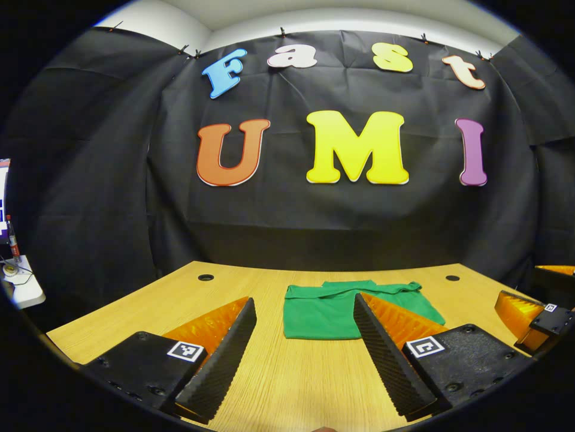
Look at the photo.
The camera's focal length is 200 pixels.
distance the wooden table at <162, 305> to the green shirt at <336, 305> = 45.3 centimetres
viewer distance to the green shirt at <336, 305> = 41.9 centimetres
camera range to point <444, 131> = 55.0 centimetres
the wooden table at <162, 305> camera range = 36.7 centimetres
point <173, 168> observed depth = 66.0 centimetres
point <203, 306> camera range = 40.5 centimetres
